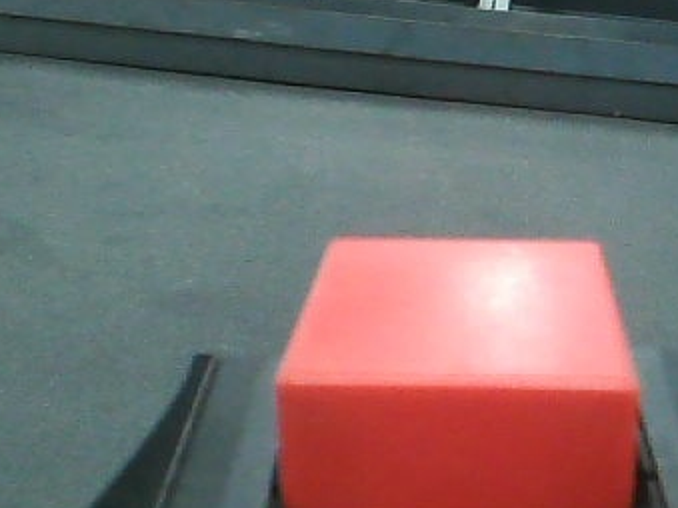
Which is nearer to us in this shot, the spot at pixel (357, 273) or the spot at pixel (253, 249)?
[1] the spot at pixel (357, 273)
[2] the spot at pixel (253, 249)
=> [1] the spot at pixel (357, 273)
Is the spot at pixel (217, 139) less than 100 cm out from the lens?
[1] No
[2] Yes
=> [2] Yes
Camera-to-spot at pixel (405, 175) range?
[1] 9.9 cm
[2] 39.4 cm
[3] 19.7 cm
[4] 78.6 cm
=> [4] 78.6 cm
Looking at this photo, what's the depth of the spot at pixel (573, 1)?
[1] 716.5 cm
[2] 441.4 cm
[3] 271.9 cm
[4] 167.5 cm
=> [4] 167.5 cm
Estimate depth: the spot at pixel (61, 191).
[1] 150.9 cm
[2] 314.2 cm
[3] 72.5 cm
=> [3] 72.5 cm
